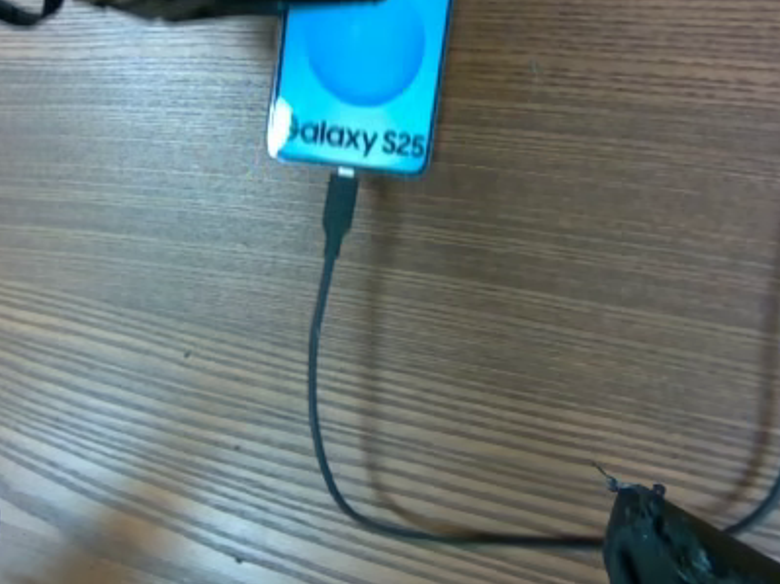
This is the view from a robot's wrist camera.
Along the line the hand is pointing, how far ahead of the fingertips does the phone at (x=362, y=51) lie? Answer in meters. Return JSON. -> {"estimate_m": 0.205}
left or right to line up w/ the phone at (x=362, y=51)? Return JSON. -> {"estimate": "right"}
